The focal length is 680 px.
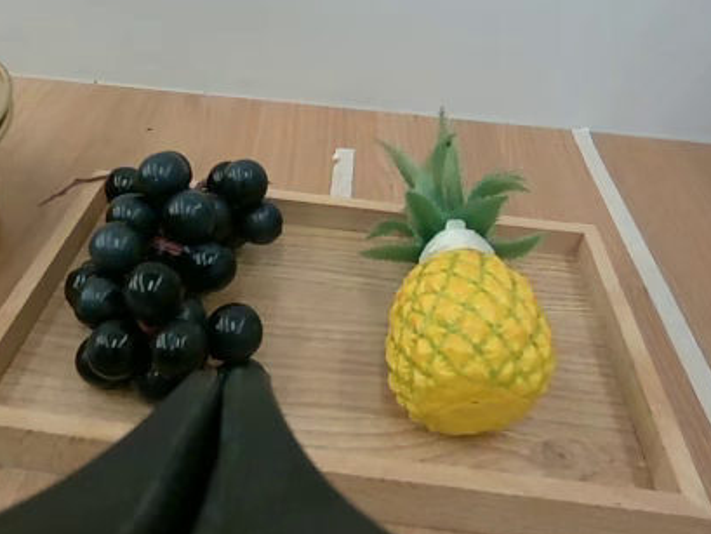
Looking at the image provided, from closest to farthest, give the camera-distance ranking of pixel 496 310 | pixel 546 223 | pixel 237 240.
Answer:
pixel 496 310 → pixel 237 240 → pixel 546 223

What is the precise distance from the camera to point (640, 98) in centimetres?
47.2

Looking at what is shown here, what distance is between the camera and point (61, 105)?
0.445 meters

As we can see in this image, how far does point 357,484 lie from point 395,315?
0.202ft

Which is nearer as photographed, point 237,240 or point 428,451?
point 428,451

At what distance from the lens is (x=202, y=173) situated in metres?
0.398

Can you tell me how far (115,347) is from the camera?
0.233m

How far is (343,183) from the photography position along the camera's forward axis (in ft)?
1.319

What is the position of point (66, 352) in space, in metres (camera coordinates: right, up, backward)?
(-0.119, -0.035, -0.271)

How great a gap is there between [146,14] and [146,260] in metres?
0.259

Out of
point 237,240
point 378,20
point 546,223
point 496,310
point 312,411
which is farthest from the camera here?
point 378,20

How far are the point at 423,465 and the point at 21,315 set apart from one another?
169 mm

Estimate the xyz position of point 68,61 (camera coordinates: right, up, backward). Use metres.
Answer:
(-0.209, 0.149, -0.466)

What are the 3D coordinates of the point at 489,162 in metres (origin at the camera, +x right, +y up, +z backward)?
(0.086, 0.068, -0.438)

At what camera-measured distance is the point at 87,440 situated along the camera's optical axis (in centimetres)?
22.6

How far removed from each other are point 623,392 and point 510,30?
10.30 inches

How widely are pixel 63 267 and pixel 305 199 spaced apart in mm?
122

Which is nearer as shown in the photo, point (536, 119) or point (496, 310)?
point (496, 310)

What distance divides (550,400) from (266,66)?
302 mm

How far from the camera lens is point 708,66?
45.7 cm

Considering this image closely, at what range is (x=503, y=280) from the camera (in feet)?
0.804

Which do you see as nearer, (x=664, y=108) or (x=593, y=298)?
(x=593, y=298)

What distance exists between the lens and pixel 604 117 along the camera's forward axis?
48.2 cm
